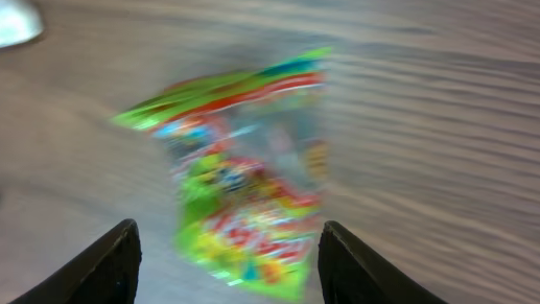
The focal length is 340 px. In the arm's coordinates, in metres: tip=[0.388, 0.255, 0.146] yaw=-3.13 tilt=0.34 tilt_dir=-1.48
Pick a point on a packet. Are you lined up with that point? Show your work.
Packet: pixel (250, 246)
Spot straight below the gripper: (234, 142)
Gap right in the image ≈ 0.011 m
Gap up in the image ≈ -0.068 m
Image right, in the arm's axes = (cos(yaw), sin(yaw)) = (cos(-3.13), sin(-3.13)) = (-1.000, -0.012)
Image up, in the arm's axes = (-sin(yaw), cos(yaw)) = (0.012, -1.000)
Move = gap right × image right + gap up × image up = 0.011 × (-1.000, -0.012) + (-0.068) × (0.012, -1.000) = (-0.012, 0.068) m
New position = tip + move = (0.388, 0.255) + (-0.012, 0.068) = (0.376, 0.323) m
Distance to move = √((-0.012)² + 0.068²) = 0.069 m
Lined up (within 0.02 m)? 0.069 ≥ 0.02, so no
